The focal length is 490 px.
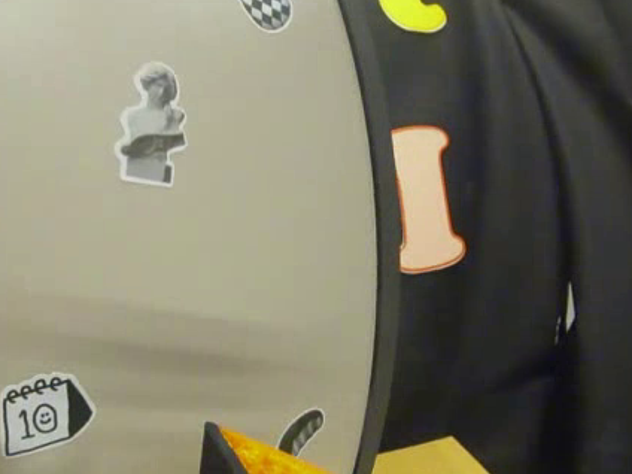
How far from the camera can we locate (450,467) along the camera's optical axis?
725 millimetres

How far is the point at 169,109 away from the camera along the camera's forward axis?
21.2 cm

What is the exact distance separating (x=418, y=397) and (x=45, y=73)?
931 millimetres

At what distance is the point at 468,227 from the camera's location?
94.5 centimetres

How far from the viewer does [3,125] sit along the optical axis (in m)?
0.15

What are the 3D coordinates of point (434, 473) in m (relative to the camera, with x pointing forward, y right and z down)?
(0.714, 0.252, 0.425)

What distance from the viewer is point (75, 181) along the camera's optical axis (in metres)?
0.18

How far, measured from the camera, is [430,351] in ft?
3.02

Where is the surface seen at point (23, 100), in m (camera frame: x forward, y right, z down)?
(0.155, -0.111, -0.064)

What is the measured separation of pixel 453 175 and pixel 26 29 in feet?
2.88

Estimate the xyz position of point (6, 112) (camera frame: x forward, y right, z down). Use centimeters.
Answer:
(15.0, -11.5, -5.8)

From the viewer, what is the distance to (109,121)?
18.7cm

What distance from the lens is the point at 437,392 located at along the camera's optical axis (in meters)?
0.93

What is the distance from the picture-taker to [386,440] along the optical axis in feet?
2.95

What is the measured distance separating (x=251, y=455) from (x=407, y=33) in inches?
38.75

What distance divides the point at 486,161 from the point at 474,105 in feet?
0.43

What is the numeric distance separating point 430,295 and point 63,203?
2.713ft

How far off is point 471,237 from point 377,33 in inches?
18.79
